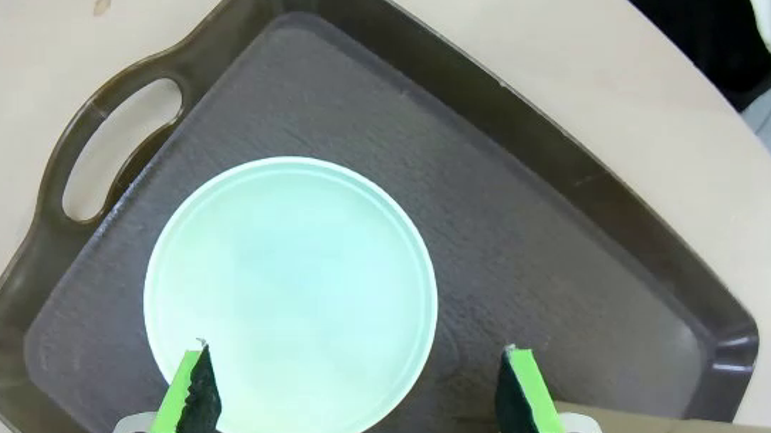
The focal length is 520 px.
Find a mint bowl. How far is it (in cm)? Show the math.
Location: (293, 291)
Opposite edges: (179, 206), (404, 397)
Size in the image = √((404 − 179)² + (397 − 206)²) = 295 px
Actual size ≈ 11.8 cm
Depth = focal length × actual size / size in the image = 520 × 11.8 / 295 = 20.8 cm
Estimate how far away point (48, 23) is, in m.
0.251
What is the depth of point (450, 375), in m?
0.250
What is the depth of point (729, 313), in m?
0.263
